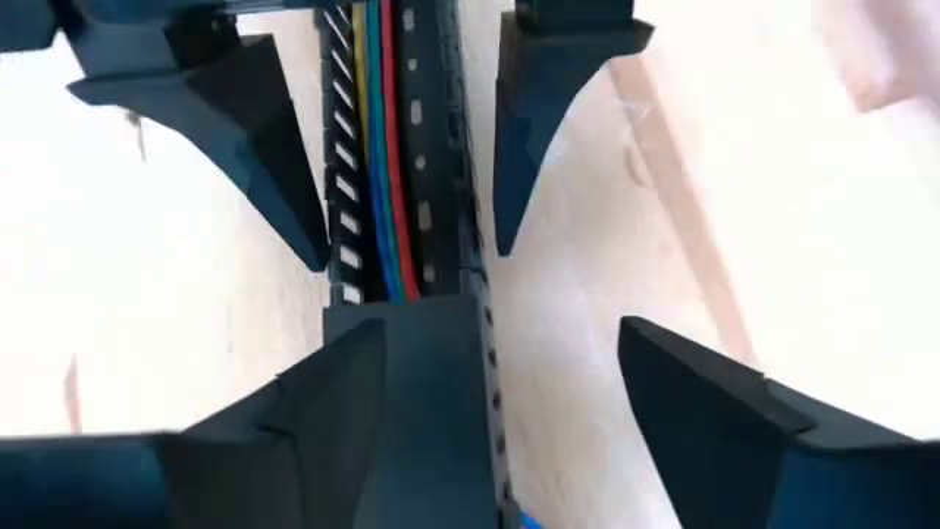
Input: Does the hand have to go higher or lower in its camera image to point at the bar located at <439, 426>?
Output: down
Input: In the left-right direction, how far is the bar located at <439, 426> from the fingers in centimetres?
Output: 2 to the left
